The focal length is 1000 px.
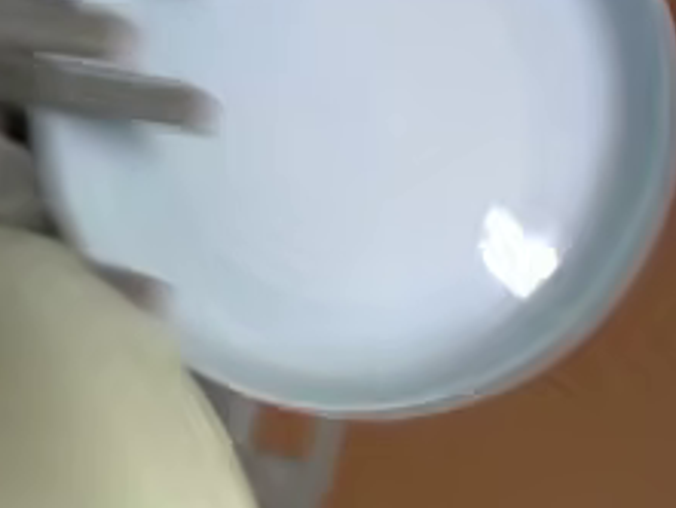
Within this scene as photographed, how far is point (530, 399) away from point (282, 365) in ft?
1.041

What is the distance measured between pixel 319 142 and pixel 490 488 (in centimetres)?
33.1

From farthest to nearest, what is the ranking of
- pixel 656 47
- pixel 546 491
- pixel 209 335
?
1. pixel 546 491
2. pixel 656 47
3. pixel 209 335

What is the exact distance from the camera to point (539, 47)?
0.329 metres

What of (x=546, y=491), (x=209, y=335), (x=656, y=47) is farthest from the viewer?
(x=546, y=491)

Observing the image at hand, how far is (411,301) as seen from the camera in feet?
1.014

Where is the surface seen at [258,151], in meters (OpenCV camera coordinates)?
(-0.025, -0.031, 0.310)

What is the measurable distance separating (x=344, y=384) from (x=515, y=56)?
11.4 cm

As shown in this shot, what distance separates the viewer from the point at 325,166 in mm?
312

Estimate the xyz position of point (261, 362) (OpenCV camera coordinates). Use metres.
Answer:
(-0.024, 0.033, 0.301)

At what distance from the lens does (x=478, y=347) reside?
307mm

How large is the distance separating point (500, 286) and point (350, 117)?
0.068 meters

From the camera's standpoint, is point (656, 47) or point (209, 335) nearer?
point (209, 335)

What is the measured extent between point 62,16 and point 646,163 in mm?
188

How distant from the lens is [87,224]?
0.983 ft

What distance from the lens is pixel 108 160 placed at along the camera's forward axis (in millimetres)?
303

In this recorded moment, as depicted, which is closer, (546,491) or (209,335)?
(209,335)

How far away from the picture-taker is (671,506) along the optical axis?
567 mm

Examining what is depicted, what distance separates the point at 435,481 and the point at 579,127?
31.1cm

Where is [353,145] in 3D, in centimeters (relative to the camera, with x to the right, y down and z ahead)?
(0.3, -3.3, 31.4)

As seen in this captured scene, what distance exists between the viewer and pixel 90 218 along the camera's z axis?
300 mm

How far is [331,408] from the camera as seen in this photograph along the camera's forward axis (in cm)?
29.9
